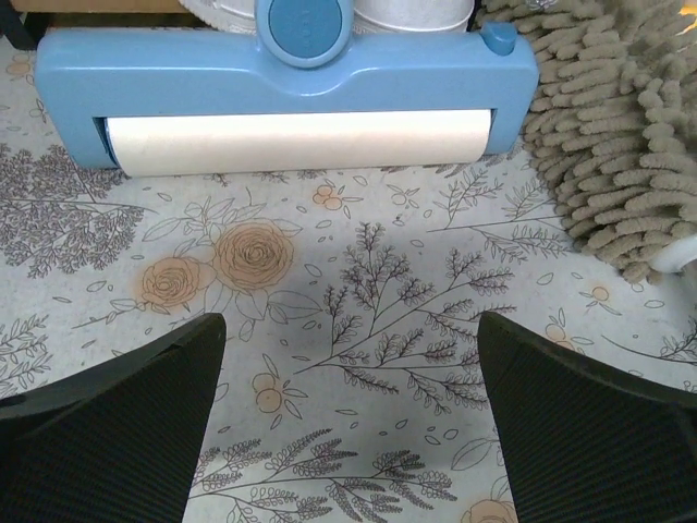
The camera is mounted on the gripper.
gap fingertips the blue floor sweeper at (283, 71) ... 0.11 m.
